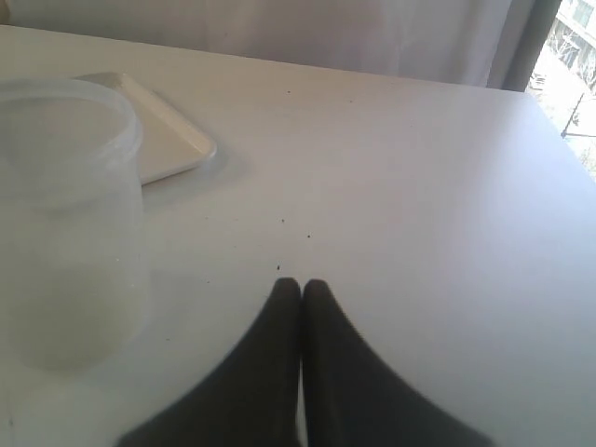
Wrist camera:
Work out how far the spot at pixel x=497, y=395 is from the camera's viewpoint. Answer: 246 millimeters.
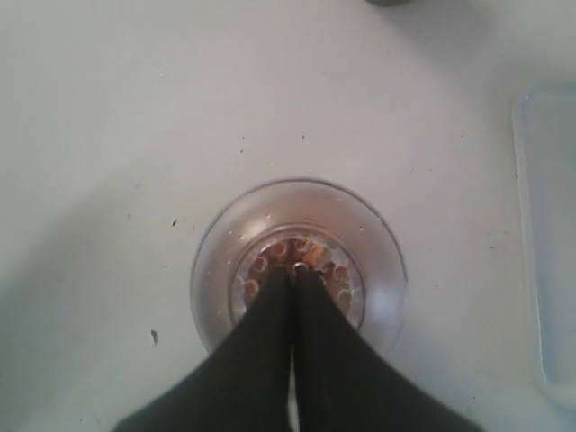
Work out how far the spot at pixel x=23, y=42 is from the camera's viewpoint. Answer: 354 millimeters.
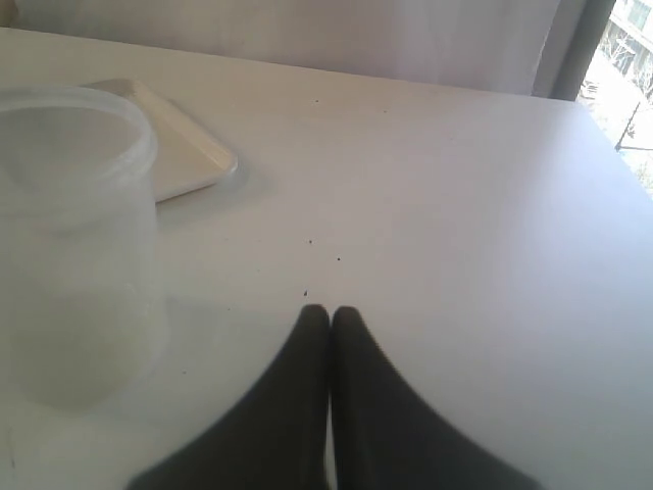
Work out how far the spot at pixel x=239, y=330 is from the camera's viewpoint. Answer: 324 millimeters.
